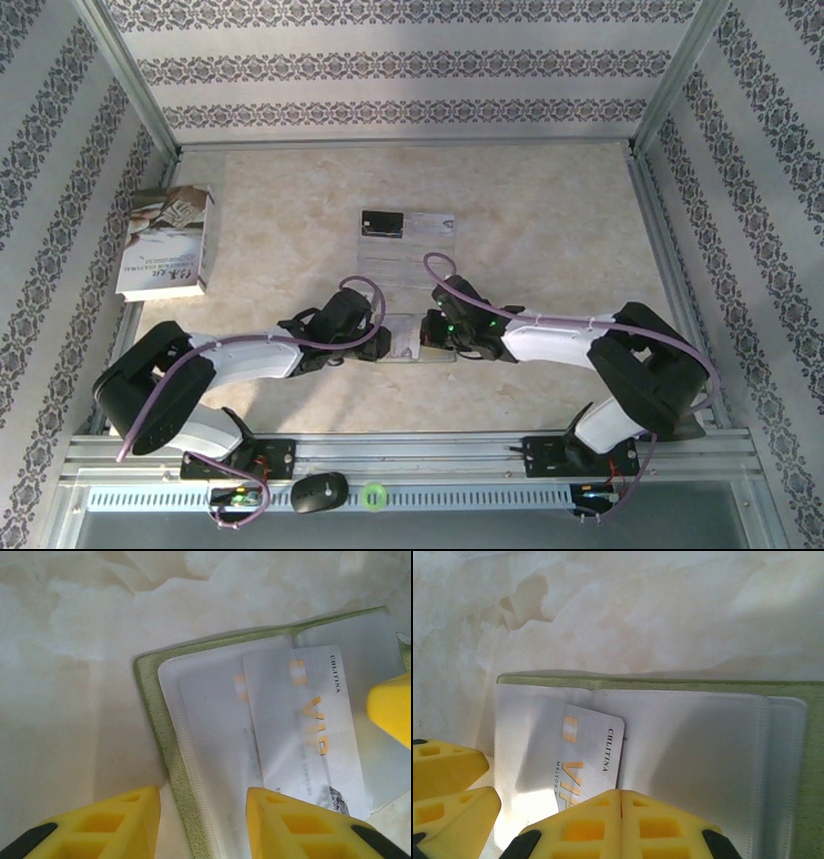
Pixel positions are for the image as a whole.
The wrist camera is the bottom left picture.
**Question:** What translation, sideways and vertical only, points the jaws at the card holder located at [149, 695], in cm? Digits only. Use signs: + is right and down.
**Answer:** -2.1, -3.2

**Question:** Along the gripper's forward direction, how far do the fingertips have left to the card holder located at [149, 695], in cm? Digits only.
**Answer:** 2.2

